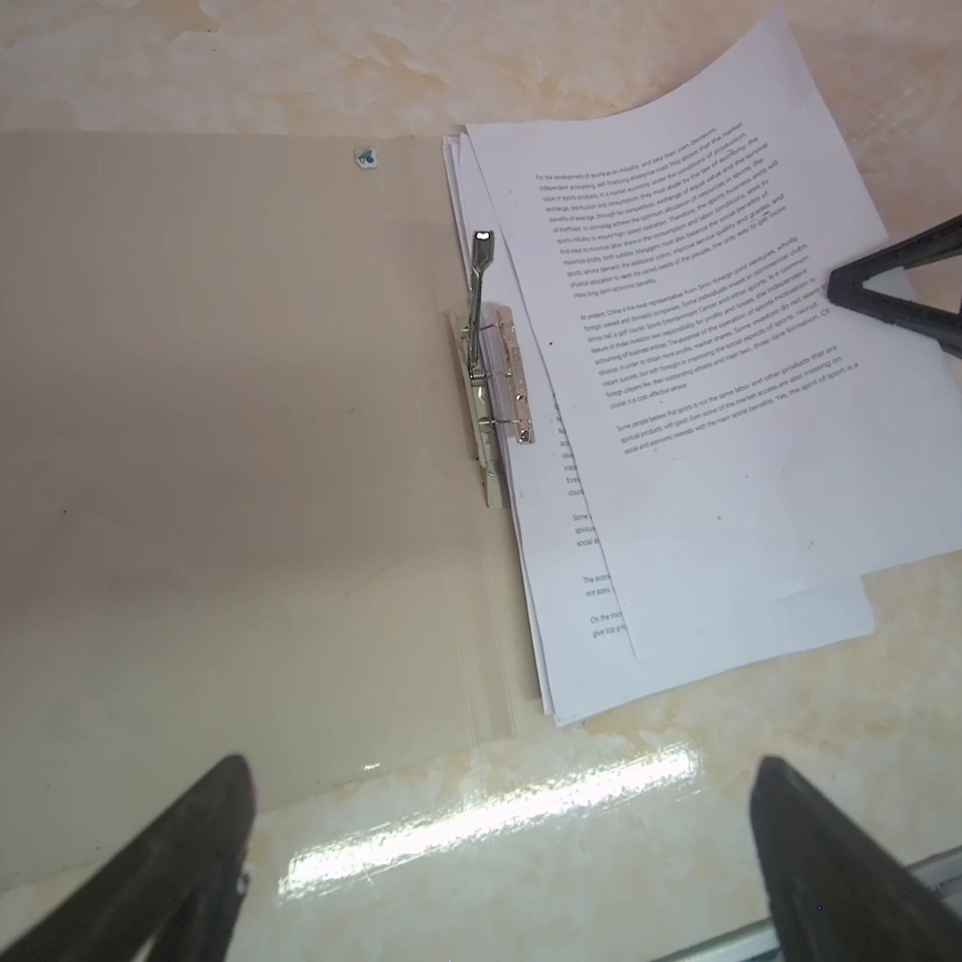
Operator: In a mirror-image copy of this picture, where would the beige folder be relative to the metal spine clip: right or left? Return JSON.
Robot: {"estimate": "right"}
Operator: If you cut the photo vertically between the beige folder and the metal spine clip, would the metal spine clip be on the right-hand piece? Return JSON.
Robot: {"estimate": "yes"}
